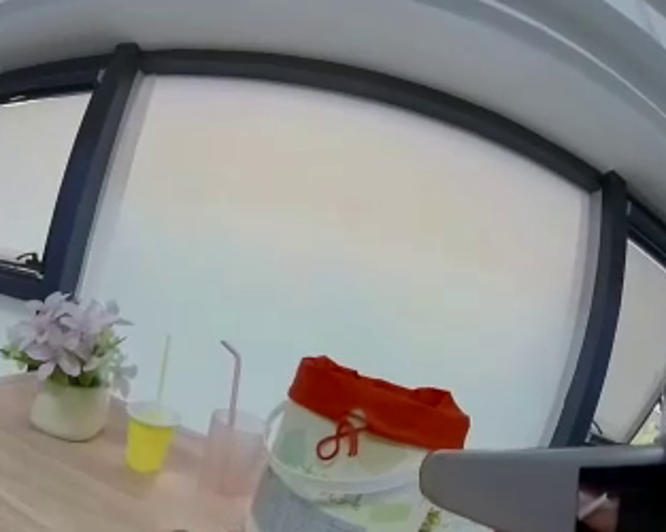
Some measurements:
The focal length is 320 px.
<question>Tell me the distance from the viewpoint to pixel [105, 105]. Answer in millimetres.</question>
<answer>853 millimetres</answer>
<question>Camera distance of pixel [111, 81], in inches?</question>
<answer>34 inches</answer>
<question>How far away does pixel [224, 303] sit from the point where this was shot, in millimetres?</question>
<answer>871 millimetres</answer>
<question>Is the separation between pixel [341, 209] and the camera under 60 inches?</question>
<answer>Yes</answer>
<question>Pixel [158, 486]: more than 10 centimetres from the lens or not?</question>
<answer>Yes</answer>
